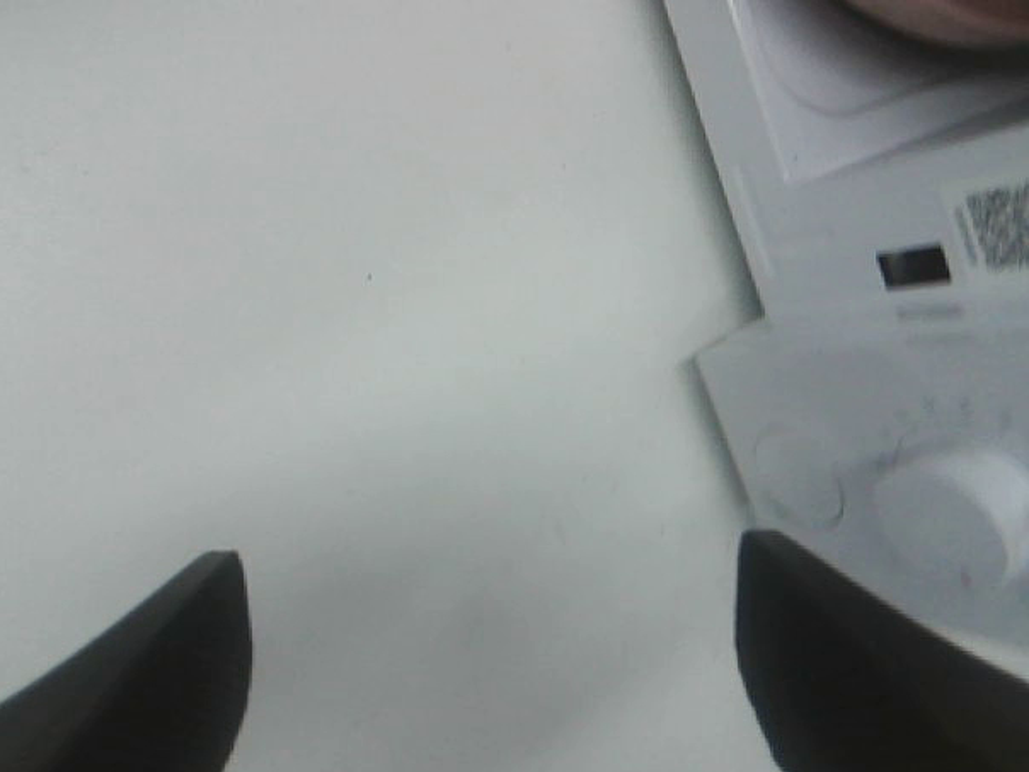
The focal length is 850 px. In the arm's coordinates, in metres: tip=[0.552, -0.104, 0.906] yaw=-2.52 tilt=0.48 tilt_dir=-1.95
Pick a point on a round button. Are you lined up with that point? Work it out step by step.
Round button: pixel (951, 503)
Where the gripper would land: (282, 451)
Gap right in the picture ≈ 0.131 m
Gap up in the picture ≈ 0.001 m
Picture right, in the arm's axes = (cos(yaw), sin(yaw)) = (cos(-2.52), sin(-2.52)) = (-0.813, -0.582)
Picture up, in the arm's axes = (-sin(yaw), cos(yaw)) = (0.582, -0.813)
Move = gap right × picture right + gap up × picture up = 0.131 × (-0.813, -0.582) + 0.001 × (0.582, -0.813) = (-0.106, -0.077) m
Target = tip + move = (0.552, -0.104) + (-0.106, -0.077) = (0.446, -0.181) m
Length of the move = √((-0.106)² + (-0.077)²) = 0.131 m
Lined up (within 0.02 m)? 0.131 ≥ 0.02, so no
